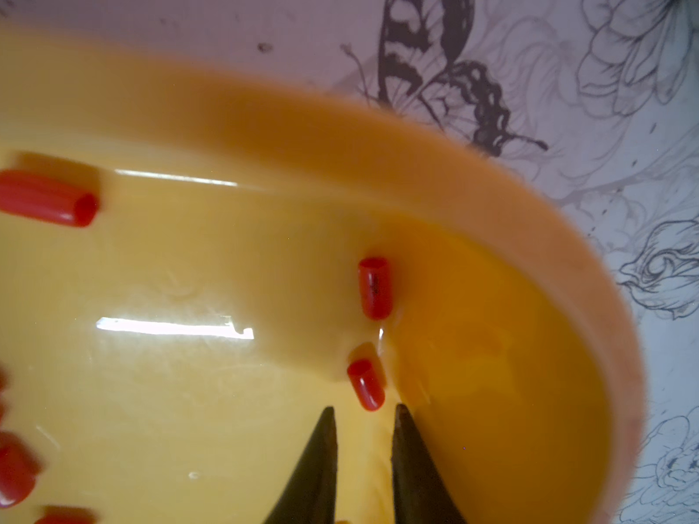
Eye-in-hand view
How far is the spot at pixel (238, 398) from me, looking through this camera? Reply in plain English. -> The depth of the spot at pixel (238, 398) is 11 cm.
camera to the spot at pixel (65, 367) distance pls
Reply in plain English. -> The spot at pixel (65, 367) sits 9 cm from the camera.
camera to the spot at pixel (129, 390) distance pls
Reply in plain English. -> Seen from the camera, the spot at pixel (129, 390) lies at a depth of 10 cm.
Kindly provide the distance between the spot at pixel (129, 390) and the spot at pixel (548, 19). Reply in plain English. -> The segment joining the spot at pixel (129, 390) and the spot at pixel (548, 19) has a length of 16 cm.
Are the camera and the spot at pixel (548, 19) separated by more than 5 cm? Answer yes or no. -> Yes.
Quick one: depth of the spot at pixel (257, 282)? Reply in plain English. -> The estimated depth of the spot at pixel (257, 282) from the camera is 9 cm.
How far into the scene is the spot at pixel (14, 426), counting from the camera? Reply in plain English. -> The estimated depth of the spot at pixel (14, 426) from the camera is 10 cm.
